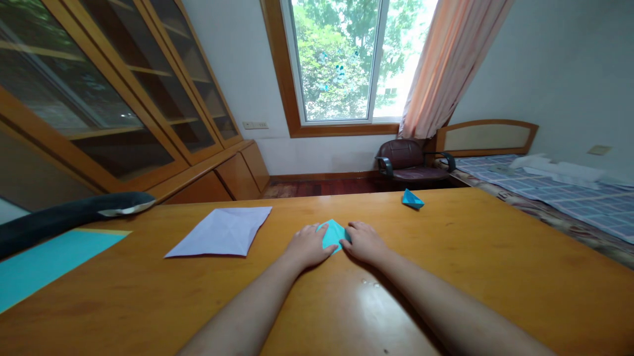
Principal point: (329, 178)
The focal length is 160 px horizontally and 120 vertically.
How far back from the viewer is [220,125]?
1502 mm

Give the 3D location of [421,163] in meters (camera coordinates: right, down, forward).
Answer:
(1.005, -0.213, 1.697)

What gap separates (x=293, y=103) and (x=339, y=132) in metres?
0.576

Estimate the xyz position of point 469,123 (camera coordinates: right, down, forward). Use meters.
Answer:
(1.406, -0.724, 1.553)

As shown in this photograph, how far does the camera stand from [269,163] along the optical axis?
6.554 ft

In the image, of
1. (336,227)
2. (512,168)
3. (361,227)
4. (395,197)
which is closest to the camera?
(361,227)

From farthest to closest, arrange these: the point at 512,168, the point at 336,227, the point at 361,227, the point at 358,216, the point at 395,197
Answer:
the point at 512,168, the point at 395,197, the point at 358,216, the point at 336,227, the point at 361,227

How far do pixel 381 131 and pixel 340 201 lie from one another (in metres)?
1.492

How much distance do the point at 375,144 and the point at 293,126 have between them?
0.951 metres

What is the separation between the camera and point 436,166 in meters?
1.652

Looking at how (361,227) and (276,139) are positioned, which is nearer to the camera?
(361,227)

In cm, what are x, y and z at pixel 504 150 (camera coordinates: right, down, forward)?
(188.8, -38.8, 167.2)

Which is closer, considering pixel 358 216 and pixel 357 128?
pixel 358 216

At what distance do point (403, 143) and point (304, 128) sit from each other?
108.3cm

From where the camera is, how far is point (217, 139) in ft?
4.016

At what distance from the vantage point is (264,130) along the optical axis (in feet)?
5.304

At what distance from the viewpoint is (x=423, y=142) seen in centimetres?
168.0

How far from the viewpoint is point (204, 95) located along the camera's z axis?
4.275ft

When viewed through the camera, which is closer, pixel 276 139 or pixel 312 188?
pixel 276 139

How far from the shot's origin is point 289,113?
149.4 centimetres

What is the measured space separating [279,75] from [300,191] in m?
1.458

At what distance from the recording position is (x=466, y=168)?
1456 mm

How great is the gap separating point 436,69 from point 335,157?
131.8cm
